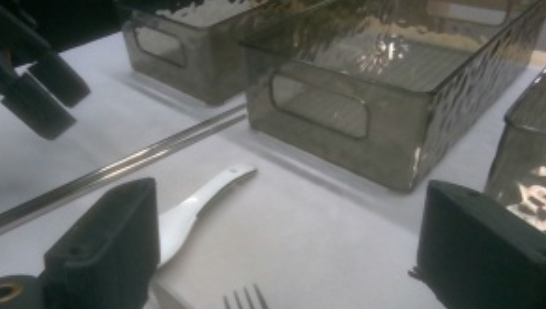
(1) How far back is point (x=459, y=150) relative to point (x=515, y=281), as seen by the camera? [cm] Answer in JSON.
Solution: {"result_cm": 24.5}
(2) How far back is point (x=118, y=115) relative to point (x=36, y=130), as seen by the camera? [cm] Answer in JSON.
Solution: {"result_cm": 12.7}
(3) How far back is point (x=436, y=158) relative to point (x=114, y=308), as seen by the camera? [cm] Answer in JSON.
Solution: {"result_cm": 22.1}
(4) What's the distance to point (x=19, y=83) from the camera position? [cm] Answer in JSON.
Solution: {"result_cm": 24.1}
